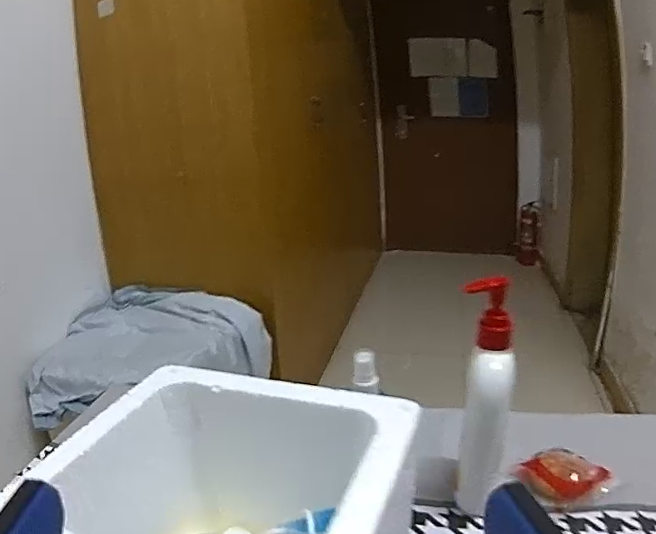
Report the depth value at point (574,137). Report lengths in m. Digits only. 2.48
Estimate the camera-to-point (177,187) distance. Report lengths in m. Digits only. 1.49
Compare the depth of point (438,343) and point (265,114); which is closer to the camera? point (265,114)
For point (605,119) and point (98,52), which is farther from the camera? point (605,119)
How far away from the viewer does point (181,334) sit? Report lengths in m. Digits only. 1.35
